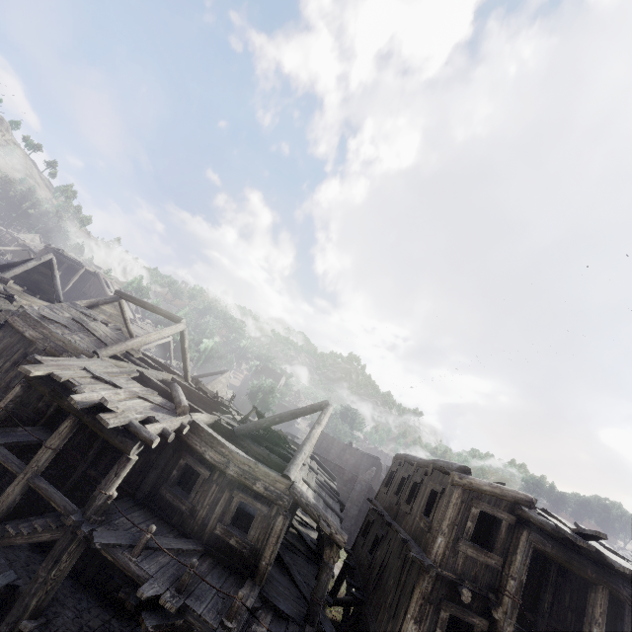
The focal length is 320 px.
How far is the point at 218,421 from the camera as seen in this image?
14.3m

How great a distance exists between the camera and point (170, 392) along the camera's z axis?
48.0ft

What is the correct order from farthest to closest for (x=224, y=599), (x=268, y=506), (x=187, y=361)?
(x=187, y=361), (x=268, y=506), (x=224, y=599)

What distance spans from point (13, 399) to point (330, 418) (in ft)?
194

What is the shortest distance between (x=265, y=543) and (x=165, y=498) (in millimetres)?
3752

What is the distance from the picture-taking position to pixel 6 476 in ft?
37.2

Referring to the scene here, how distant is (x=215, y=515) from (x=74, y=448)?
229 inches

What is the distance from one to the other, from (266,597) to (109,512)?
5.50 m

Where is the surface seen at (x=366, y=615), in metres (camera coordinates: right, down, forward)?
(1.79, 10.56, 11.13)

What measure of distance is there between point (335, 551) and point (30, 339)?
47.6ft

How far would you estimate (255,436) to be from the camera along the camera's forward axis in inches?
562

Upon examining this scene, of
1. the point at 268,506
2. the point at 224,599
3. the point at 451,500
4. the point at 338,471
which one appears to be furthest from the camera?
the point at 338,471

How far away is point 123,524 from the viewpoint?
30.9 feet

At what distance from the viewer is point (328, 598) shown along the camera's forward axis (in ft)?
39.1

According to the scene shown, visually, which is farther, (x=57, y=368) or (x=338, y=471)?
(x=338, y=471)

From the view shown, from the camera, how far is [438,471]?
11.7 metres

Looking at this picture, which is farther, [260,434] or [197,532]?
[260,434]

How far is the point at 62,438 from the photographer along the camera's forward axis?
966 cm

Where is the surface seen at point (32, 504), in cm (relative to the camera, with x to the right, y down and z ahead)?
(-988, 654, 1099)

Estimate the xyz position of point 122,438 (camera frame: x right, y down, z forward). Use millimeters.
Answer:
(-5837, 3717, 9555)

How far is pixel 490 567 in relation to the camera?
9.32 m

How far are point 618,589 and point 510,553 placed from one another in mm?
2858

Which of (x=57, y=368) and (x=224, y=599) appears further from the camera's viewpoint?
(x=57, y=368)
